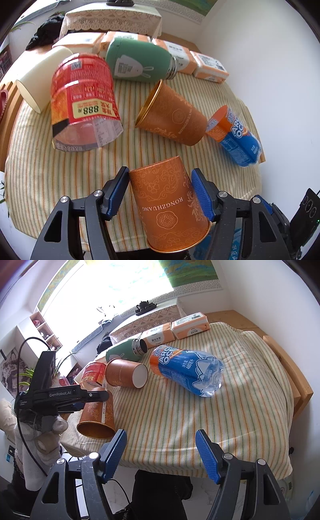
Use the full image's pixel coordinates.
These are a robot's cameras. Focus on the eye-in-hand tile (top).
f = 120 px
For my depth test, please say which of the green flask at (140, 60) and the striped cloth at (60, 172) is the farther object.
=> green flask
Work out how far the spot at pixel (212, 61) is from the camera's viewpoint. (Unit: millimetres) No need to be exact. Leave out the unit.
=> 297
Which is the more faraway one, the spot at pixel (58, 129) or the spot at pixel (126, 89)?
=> spot at pixel (126, 89)
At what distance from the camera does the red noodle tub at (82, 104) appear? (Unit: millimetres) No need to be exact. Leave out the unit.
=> 83
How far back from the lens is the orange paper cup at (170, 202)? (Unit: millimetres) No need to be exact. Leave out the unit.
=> 88
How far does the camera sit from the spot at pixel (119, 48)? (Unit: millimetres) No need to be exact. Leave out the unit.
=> 143
